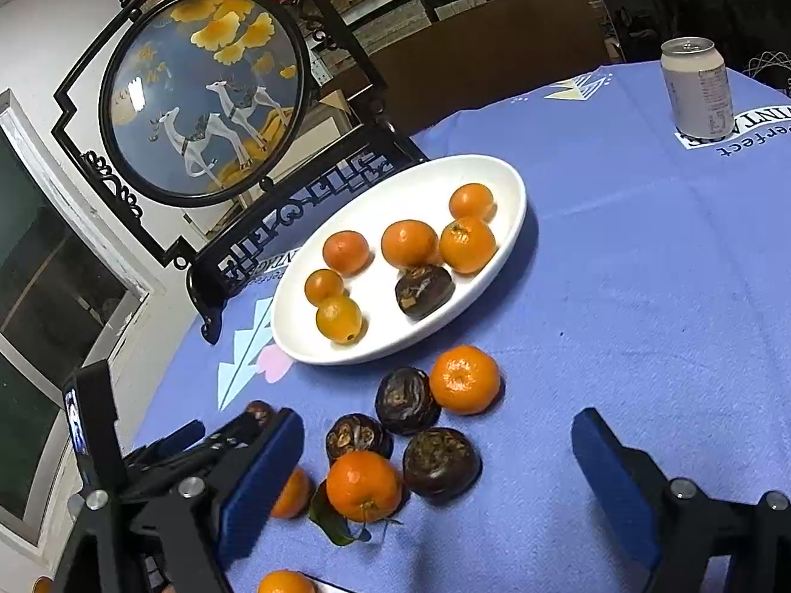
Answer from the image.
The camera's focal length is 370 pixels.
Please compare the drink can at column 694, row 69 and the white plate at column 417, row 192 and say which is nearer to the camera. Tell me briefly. Looks like the drink can.
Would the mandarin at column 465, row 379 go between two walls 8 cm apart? Yes.
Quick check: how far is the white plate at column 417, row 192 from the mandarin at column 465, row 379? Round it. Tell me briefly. About 26 cm.
